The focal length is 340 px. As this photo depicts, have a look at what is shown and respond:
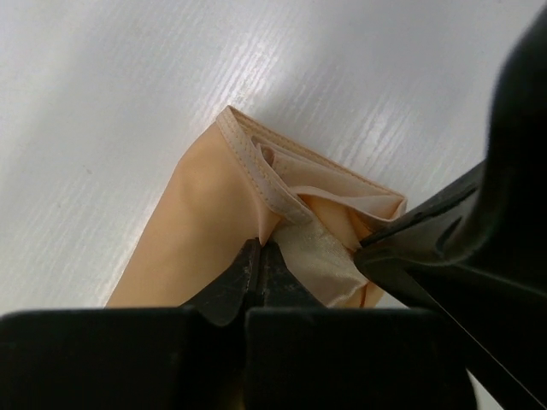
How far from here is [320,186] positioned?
151 mm

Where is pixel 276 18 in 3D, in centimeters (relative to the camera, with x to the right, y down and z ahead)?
(0.0, -9.1, 15.8)

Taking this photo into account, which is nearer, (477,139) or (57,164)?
(57,164)

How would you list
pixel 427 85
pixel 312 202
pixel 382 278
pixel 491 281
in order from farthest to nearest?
pixel 427 85
pixel 312 202
pixel 382 278
pixel 491 281

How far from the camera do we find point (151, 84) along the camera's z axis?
0.503 ft

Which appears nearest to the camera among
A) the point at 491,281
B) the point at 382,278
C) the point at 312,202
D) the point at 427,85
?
the point at 491,281

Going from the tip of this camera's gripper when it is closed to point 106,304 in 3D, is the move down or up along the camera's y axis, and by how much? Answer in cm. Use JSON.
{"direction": "down", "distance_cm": 2.9}

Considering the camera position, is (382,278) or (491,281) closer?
(491,281)

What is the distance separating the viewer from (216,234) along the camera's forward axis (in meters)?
0.147

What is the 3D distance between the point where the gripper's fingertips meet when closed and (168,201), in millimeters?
48

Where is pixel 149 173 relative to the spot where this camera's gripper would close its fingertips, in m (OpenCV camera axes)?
(-0.054, -0.033, 0.007)

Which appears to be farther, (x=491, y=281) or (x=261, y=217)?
(x=261, y=217)

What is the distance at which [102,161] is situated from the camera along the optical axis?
6.04 inches

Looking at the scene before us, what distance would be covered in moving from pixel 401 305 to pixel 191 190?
12.1 centimetres

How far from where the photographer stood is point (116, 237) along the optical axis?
157 millimetres

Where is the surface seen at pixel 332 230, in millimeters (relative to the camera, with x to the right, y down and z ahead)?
(23, 9, 140)

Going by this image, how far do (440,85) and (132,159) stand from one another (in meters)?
0.159

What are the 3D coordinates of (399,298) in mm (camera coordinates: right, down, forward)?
(43, 31, 116)

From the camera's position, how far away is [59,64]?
0.483 feet

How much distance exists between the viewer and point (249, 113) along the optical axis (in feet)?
0.526

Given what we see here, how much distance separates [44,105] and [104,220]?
2.26 inches

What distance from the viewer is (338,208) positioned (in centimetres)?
13.8

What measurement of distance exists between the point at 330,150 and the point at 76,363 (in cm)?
15.0

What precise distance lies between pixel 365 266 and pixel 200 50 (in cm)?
12.1

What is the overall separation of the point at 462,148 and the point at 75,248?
0.201m

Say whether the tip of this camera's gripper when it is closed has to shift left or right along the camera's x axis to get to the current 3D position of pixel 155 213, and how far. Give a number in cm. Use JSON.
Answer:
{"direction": "left", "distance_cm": 5.1}

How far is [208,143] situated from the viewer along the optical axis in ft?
0.469
